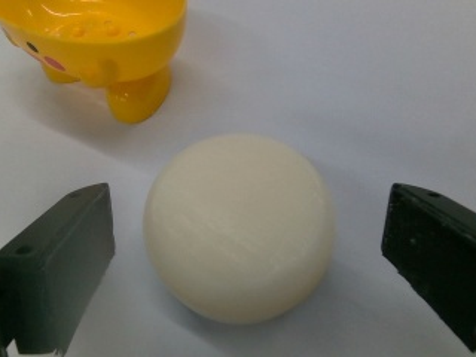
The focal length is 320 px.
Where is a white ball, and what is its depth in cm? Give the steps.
Pixel: (238, 219)
Opposite edges: (239, 134), (239, 323)
Size in the image = 323 - 134 = 189 px
Real size: about 6.6 cm
Depth = focal length * real size / size in the image = 320 * 6.6 / 189 = 11.2 cm
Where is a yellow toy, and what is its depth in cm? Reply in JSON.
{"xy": [103, 42], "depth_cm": 12.9}
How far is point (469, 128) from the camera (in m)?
0.159
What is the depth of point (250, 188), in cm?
10.9
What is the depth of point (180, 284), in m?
0.102
